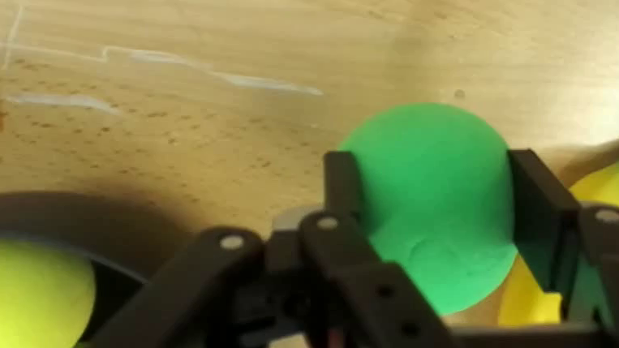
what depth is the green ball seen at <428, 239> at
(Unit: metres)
Maybe 0.151 m.
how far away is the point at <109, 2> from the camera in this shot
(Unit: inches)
The depth is 8.2 in.
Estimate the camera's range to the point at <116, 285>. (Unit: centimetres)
25.0 cm from the camera.
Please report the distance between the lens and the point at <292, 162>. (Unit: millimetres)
It's about 227 mm away.
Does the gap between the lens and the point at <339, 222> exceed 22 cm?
no
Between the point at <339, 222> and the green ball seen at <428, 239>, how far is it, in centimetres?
Around 3.4 cm.
